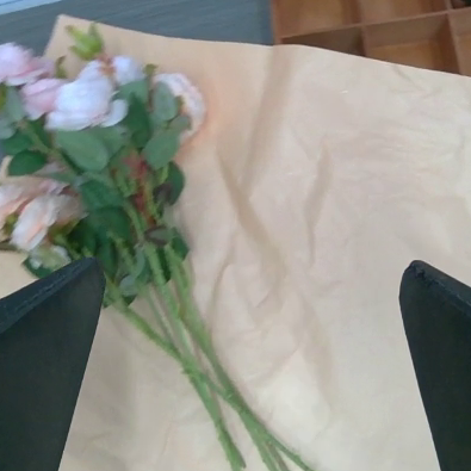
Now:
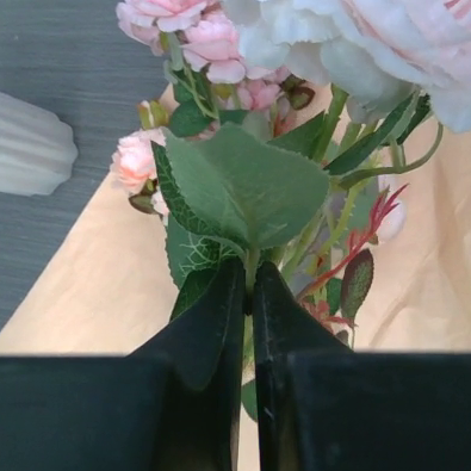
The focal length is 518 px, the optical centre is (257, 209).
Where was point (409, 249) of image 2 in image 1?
[218, 224]
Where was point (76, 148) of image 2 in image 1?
out of view
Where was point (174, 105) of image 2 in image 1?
[10, 176]
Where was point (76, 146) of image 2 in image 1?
out of view
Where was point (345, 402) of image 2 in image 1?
on the gripper
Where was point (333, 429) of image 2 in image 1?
on the gripper
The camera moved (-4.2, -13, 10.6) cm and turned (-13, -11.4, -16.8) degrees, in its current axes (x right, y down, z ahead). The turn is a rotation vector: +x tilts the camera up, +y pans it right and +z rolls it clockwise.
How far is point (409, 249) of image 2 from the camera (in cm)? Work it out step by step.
Same point in image 1: (218, 224)
Lens distortion: small
With the camera's turn undone = (218, 224) rotated by (13, 11.4, 16.8) degrees = (336, 109)
Parallax in y = 109 − 249 = -140 px
Pixels from centre = 109 − 209 = -100 px
Depth = (focal length × move down − pixels from centre × move ahead) / parallax = (518 × (-13) − (-100) × 10.6) / (-140) = (-6734 − (-1060)) / (-140) = -5674 / (-140) = 40.5 cm
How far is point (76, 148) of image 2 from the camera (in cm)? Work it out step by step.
Same point in image 1: out of view, so can't triangulate
Depth ≈ 48.6 cm
